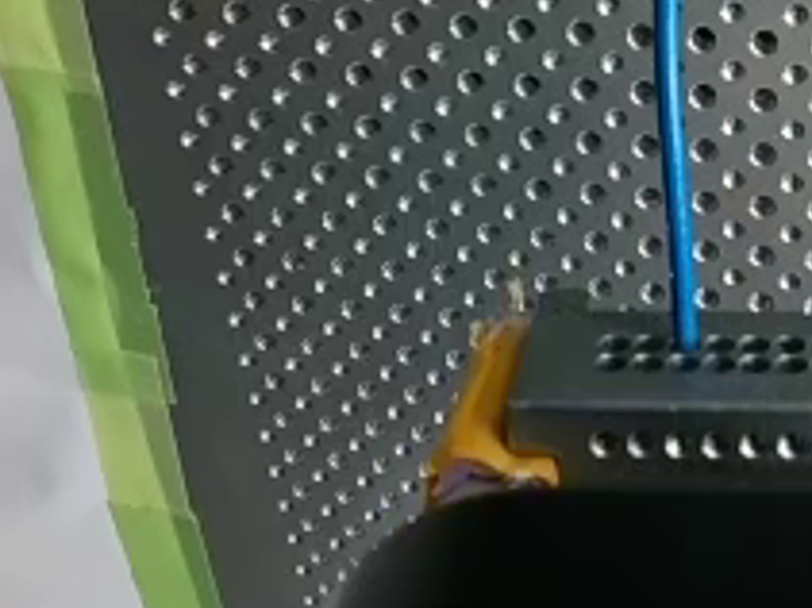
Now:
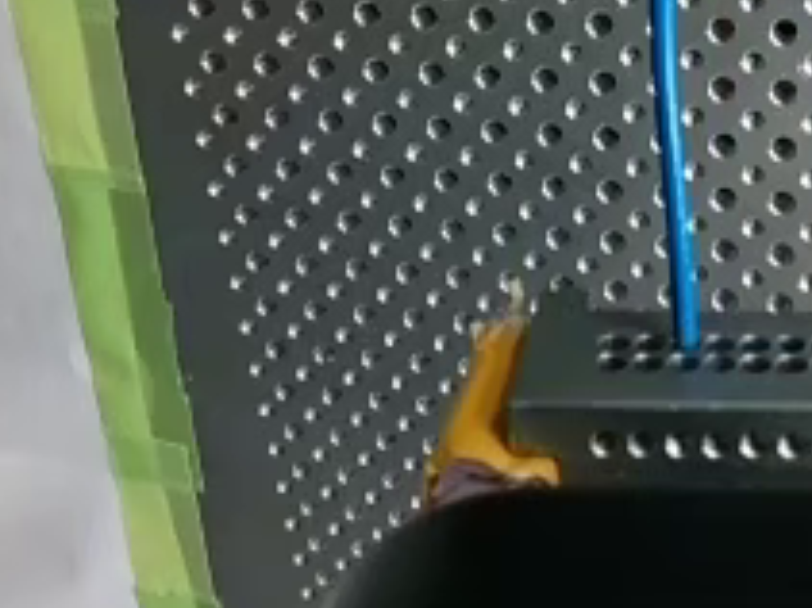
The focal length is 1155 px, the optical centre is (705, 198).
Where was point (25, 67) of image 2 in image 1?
out of view
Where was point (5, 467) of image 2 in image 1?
out of view
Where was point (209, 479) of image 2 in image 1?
[181, 391]
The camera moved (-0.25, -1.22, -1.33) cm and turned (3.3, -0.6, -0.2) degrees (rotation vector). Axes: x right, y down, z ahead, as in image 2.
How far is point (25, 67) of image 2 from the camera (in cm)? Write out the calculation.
Same point in image 1: out of view, so can't triangulate
Depth ~ 42.3 cm
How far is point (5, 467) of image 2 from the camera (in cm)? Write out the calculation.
Same point in image 1: out of view, so can't triangulate
Depth ~ 52.9 cm
